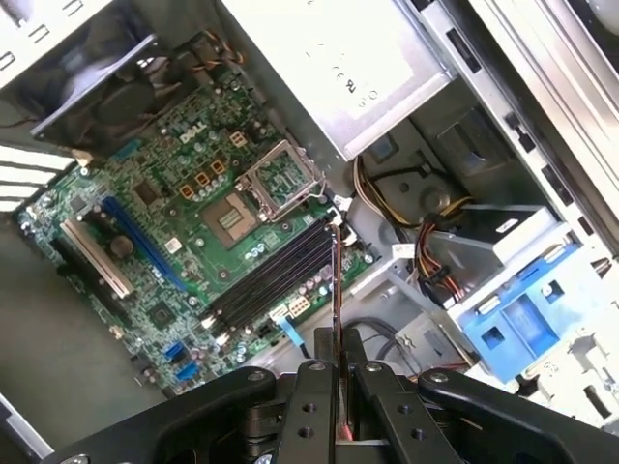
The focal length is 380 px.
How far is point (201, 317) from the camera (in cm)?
34.9
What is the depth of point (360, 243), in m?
0.36
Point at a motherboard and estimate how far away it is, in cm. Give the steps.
Location: (191, 237)
Opposite edges: (101, 319), (308, 158)
Apparent span = √((308 − 101)² + (319 − 158)²) = 262 px
Physical span ≈ 24.9 cm
Depth = focal length × physical span / apparent span = 380 × 24.9 / 262 = 36.1 cm
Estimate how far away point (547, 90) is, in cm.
20.0
